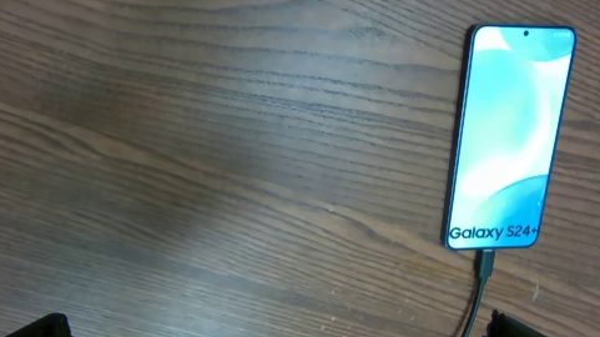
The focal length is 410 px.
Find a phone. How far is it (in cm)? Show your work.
Position in the image: (519, 55)
Edge pixels: (489, 247), (524, 25)
Apparent size = √((524 − 489)² + (247 − 25)²) = 225 px
True size ≈ 15.6 cm
Distance from the camera = focal length × true size ÷ apparent size = 410 × 15.6 ÷ 225 = 28.4 cm
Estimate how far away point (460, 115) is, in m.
0.28
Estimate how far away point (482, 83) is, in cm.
27.1
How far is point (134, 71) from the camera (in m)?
0.25
